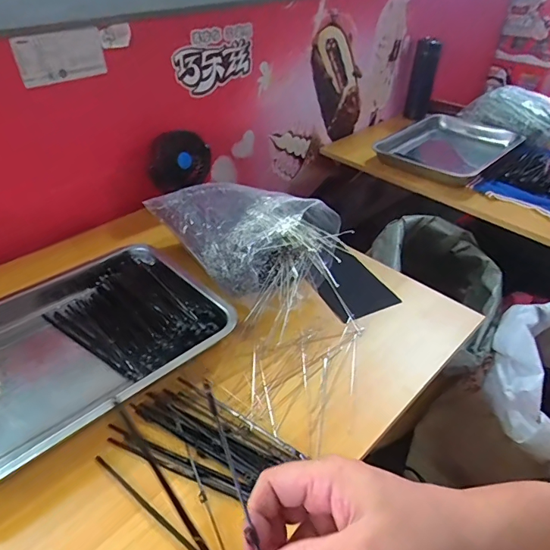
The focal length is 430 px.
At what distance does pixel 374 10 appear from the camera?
1074 mm

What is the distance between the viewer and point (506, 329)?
76.0cm

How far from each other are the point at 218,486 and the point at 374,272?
39.1 cm

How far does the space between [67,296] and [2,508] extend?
0.954 ft

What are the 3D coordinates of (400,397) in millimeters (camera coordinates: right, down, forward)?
(187, 183, 641)

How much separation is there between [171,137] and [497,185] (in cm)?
69.8

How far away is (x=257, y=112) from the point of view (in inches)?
36.86

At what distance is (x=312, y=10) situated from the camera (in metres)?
0.89

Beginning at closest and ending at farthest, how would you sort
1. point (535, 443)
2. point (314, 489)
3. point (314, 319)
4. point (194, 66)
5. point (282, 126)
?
point (314, 489) → point (314, 319) → point (535, 443) → point (194, 66) → point (282, 126)

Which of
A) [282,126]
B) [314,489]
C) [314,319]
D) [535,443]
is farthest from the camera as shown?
[282,126]

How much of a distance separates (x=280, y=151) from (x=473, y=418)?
2.326 feet

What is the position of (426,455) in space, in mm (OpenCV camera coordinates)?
(291, 346, 822)

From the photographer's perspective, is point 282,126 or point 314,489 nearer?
point 314,489

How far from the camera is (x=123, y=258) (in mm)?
649

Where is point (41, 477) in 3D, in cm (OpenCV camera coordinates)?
(-22.8, 19.8, 42.0)

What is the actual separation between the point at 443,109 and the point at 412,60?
0.18 meters

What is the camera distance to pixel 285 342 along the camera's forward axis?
0.54m

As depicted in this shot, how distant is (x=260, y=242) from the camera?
542 mm

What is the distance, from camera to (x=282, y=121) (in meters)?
1.01

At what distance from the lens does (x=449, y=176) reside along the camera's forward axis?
92.7 centimetres

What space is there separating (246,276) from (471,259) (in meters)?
0.54

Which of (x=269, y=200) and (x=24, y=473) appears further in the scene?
(x=269, y=200)

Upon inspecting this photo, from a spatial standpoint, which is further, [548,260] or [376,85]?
[376,85]
